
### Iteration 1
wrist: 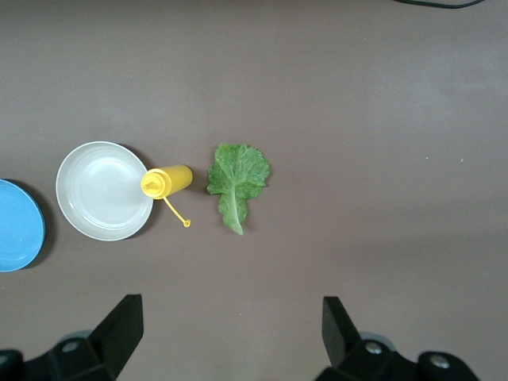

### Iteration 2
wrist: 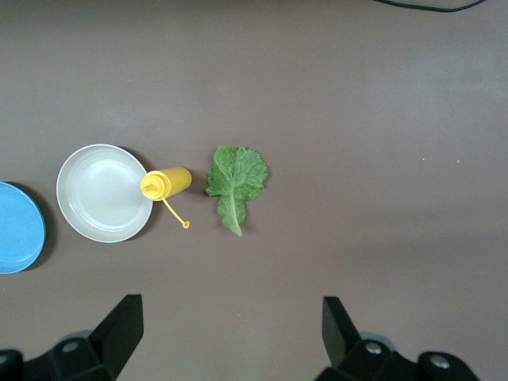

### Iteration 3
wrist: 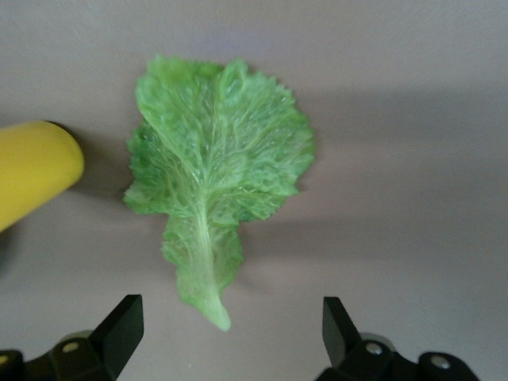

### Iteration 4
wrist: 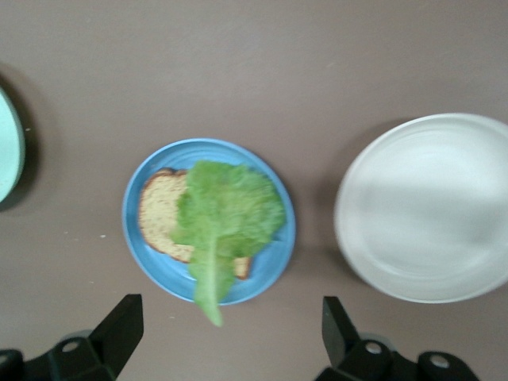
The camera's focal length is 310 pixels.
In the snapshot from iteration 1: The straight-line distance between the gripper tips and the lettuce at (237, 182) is 16.8 inches.
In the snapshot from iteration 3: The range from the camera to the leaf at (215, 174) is 7.4 inches.
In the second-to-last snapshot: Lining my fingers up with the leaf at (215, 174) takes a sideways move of 0.5 inches to the left.
